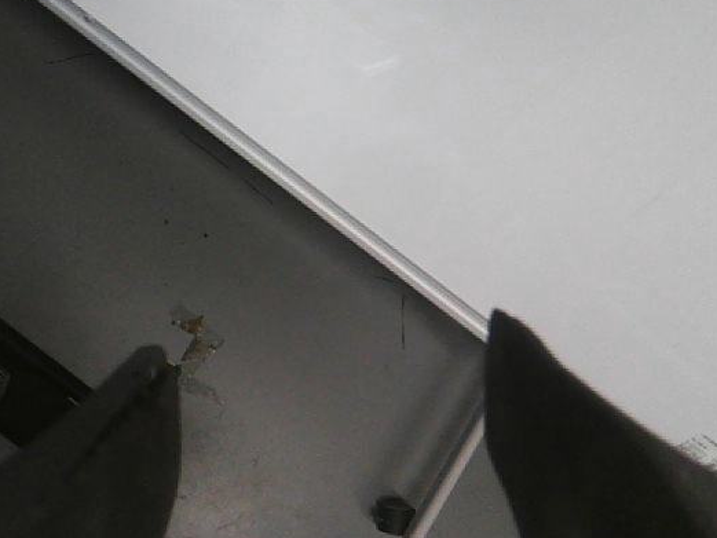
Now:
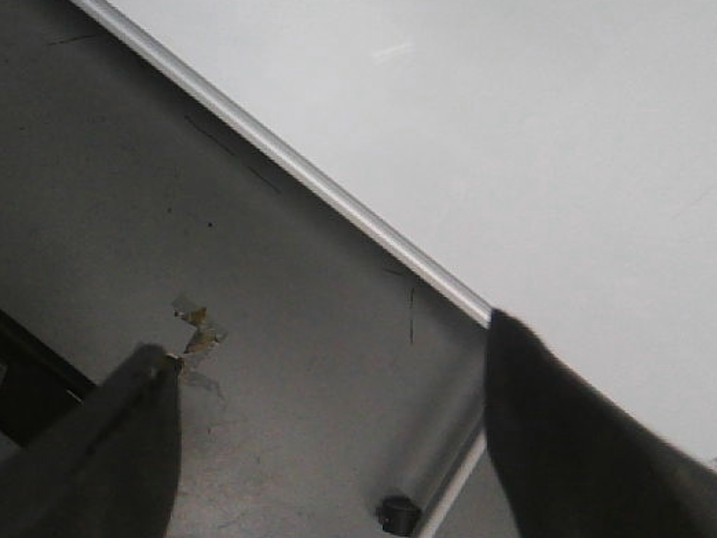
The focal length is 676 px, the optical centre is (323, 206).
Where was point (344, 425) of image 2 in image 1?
[339, 429]
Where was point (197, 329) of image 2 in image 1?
[194, 337]
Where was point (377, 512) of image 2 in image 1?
[372, 512]
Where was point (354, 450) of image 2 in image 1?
[348, 453]
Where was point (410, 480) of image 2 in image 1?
[404, 481]
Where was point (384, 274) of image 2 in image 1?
[375, 281]
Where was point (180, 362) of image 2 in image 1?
[178, 369]
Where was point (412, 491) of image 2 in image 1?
[405, 492]
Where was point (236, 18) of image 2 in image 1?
[226, 42]
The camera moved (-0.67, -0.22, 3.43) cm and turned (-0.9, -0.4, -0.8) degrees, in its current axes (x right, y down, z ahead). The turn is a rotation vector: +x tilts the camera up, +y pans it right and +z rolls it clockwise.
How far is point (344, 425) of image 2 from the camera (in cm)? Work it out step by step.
In image 1: (339, 429)
Lens distortion: small
Without the rotation = (339, 429) rotated by (0.9, 0.4, 0.8) degrees = (341, 418)
Shift in y = 418 − 425 = -7 px, too small to triangulate
Depth by eye ≈ 109.3 cm
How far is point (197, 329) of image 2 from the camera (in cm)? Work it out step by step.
In image 1: (194, 337)
Lens distortion: small
Without the rotation = (194, 337) rotated by (0.9, 0.4, 0.8) degrees = (198, 324)
Shift in y = 324 − 329 = -5 px, too small to triangulate
Depth by eye ≈ 106.7 cm
